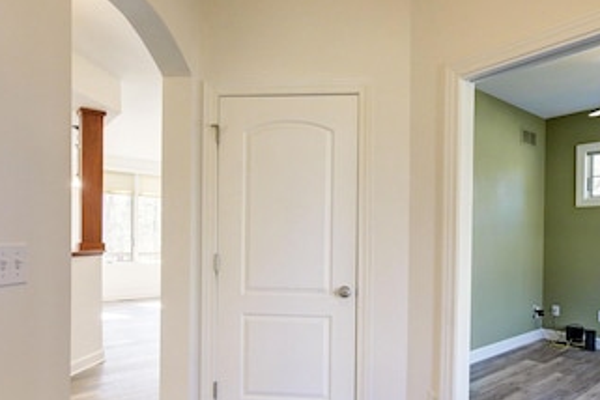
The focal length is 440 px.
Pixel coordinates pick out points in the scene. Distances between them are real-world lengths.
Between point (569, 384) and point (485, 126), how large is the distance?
2.47 metres

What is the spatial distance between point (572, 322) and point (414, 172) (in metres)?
3.64

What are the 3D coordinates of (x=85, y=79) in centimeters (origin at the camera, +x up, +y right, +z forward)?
(96, -175, 394)

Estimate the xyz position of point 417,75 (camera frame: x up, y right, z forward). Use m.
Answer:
(0.63, 0.63, 2.35)

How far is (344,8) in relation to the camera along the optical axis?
2.49 meters

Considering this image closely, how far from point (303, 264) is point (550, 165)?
154 inches

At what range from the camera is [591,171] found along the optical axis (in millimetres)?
4587

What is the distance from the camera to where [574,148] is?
4.72m

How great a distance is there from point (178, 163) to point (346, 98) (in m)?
0.96

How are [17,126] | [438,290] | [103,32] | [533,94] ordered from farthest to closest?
1. [533,94]
2. [103,32]
3. [438,290]
4. [17,126]

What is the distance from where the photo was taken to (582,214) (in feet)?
15.1

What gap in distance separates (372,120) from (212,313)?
136 centimetres

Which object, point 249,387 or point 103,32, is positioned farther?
point 103,32

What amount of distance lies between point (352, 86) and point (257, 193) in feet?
2.51

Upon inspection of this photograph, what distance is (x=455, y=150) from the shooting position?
2.10 metres

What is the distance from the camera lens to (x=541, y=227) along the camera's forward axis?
4.90 metres

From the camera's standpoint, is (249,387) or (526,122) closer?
(249,387)

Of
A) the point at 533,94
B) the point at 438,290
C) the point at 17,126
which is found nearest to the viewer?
the point at 17,126

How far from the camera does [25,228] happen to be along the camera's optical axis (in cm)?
130

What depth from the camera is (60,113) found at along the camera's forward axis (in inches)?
57.5

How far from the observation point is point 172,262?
2388 mm

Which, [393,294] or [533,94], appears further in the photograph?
[533,94]

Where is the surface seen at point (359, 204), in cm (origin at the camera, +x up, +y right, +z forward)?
(-4, 33, 235)
